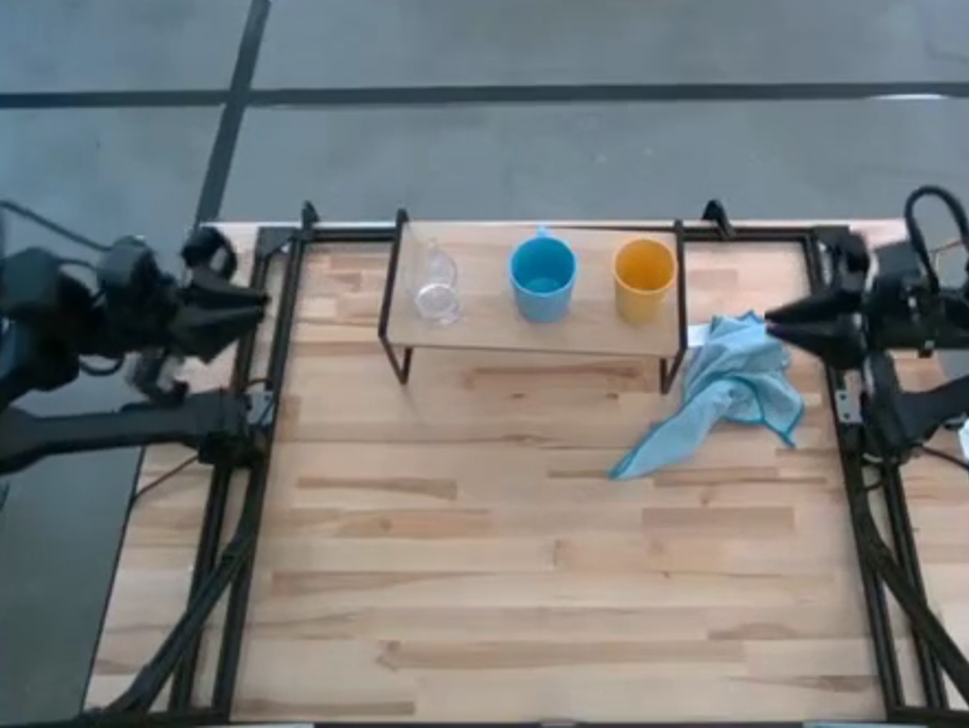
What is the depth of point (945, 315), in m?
0.590
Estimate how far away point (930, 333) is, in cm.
60.1
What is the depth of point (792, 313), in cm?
65.1
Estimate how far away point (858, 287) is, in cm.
63.5
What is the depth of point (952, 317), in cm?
59.5
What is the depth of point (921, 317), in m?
0.563
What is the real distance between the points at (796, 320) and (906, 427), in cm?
34.2
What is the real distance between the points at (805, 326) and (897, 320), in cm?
7.4
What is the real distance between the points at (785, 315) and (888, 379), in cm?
11.9
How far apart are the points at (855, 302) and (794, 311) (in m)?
0.056
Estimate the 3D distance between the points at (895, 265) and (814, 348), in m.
0.106
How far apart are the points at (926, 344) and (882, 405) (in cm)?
8.1
